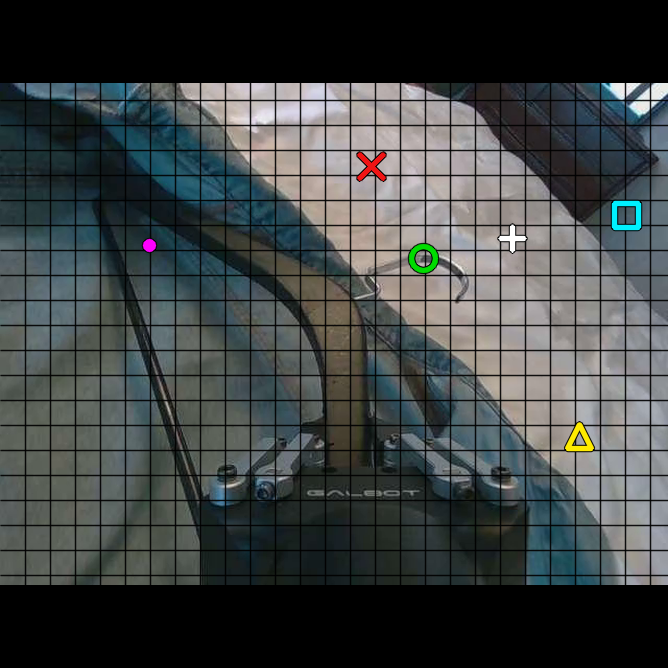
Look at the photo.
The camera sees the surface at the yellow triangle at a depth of 49.3 cm.
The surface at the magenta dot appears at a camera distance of 32.5 cm.
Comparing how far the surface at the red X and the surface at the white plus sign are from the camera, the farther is the surface at the white plus sign.
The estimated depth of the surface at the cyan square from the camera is 273.2 cm.
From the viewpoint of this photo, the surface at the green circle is 58.6 cm away.
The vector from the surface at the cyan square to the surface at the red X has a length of 293.0 cm.
